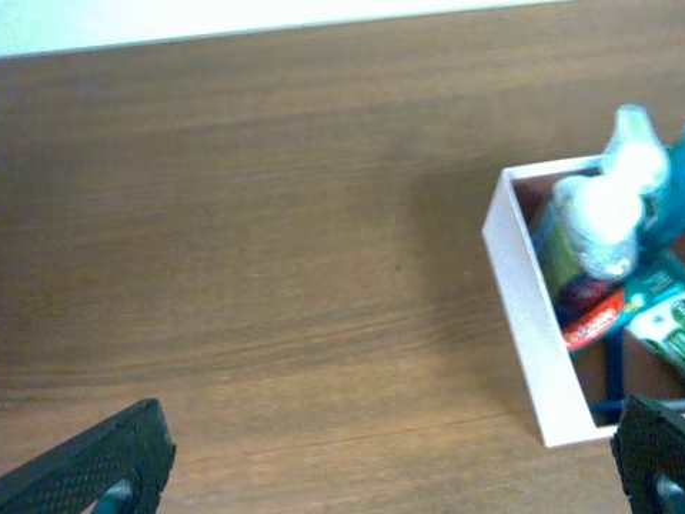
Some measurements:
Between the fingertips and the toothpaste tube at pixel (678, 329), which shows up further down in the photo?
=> the fingertips
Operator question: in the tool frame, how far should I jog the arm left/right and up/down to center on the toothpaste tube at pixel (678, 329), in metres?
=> 0.217 metres right; 0.133 metres down
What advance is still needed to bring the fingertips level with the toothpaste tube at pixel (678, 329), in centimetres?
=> 22.4 centimetres
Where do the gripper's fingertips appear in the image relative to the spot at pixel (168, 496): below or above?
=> above
